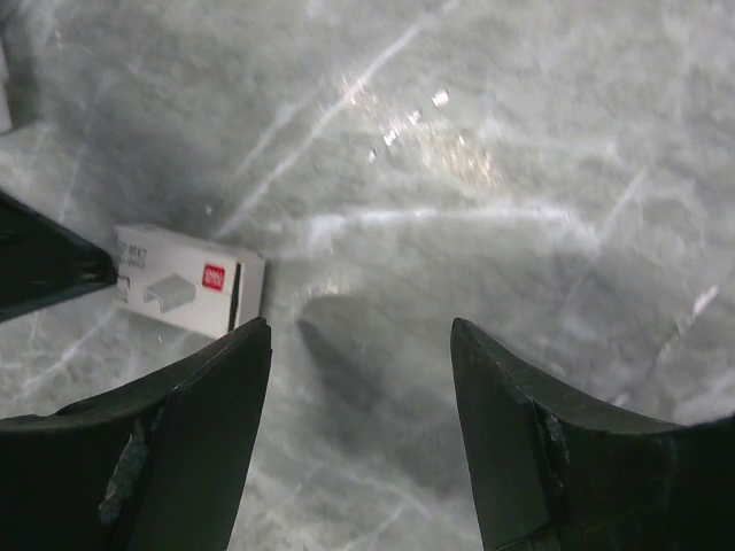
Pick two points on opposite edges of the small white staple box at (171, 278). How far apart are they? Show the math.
True span ~ 5.5 cm
Edges: (118, 264), (260, 302)
Span in the image = sqrt((260 - 118)**2 + (302 - 264)**2) = 147 px
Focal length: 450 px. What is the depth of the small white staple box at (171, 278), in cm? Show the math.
Depth = focal length * true span / span in the image = 450 * 5.5 / 147 = 16.8 cm
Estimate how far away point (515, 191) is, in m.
0.144
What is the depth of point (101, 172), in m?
0.186
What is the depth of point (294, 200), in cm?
16.4
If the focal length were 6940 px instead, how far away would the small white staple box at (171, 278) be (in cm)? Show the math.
Depth = focal length * true span / span in the image = 6940 * 5.5 / 147 = 259.7 cm
